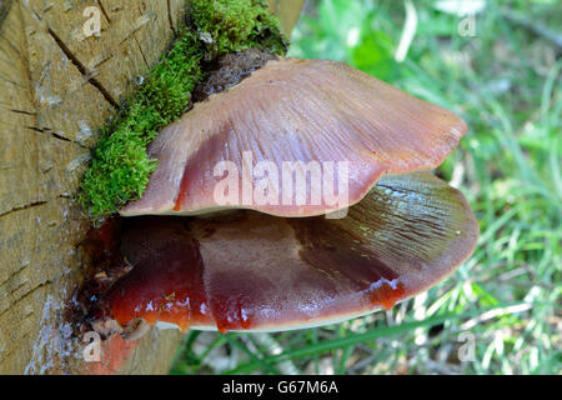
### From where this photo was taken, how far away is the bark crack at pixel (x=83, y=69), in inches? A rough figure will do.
12in

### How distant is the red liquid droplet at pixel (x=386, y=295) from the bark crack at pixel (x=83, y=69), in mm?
155mm

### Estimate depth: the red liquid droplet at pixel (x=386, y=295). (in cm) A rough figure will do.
33cm

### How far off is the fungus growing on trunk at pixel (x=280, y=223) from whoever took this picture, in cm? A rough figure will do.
35cm

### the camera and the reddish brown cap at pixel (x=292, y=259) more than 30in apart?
No

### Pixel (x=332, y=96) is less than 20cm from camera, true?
No

